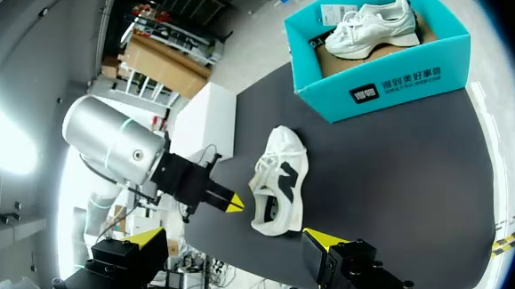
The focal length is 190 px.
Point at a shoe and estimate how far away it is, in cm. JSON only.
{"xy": [277, 179], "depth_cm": 42.1}
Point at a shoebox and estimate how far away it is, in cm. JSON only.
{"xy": [385, 89], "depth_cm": 25.1}
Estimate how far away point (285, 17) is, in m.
1.85
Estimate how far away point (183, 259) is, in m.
2.17
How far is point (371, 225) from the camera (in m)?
0.29
